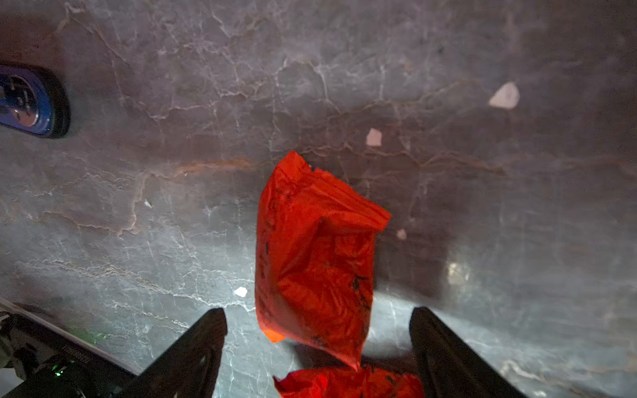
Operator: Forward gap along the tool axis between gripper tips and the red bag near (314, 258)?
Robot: 0.011 m
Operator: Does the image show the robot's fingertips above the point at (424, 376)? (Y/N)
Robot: Y
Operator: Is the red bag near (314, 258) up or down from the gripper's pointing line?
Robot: up
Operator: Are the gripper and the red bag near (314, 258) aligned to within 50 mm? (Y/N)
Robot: Y
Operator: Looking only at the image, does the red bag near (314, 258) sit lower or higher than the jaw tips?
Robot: higher
